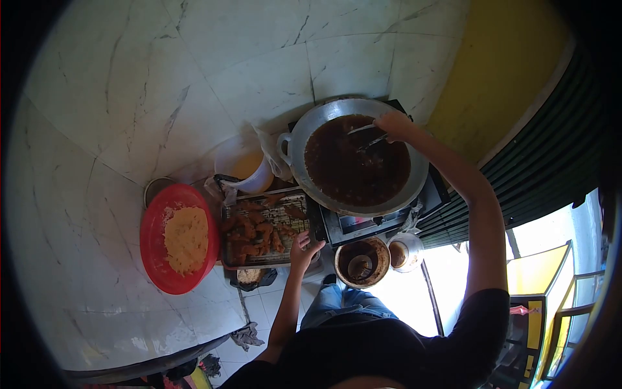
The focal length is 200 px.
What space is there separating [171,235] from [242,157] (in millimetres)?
508

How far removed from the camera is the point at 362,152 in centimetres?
61.4

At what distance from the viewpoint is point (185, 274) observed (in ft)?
2.251

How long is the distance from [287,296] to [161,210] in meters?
0.706

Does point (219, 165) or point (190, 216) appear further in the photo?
point (190, 216)

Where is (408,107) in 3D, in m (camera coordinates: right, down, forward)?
(0.463, -0.398, 0.800)

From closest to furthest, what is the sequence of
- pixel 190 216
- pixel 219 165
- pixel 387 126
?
pixel 387 126 < pixel 219 165 < pixel 190 216

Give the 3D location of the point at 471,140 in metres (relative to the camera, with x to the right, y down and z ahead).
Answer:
(0.742, -0.236, 0.669)

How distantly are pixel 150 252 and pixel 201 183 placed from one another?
1.445 ft

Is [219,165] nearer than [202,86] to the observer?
No

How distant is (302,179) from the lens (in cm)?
54.2

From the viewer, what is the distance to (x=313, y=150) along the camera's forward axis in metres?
0.630

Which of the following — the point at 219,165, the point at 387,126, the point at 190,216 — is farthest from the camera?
the point at 190,216

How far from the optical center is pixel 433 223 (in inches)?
38.05

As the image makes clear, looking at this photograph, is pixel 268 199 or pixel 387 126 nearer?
pixel 387 126

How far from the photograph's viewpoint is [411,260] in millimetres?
1201

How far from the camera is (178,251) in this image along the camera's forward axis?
2.363 feet

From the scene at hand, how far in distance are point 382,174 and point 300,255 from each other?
1.104 feet

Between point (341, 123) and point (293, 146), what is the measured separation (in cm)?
20.9

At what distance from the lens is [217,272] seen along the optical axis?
1.186 metres

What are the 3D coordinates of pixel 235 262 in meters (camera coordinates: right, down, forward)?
(-0.294, 0.279, 0.708)

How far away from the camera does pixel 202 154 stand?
28.73 inches

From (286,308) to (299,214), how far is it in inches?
14.36
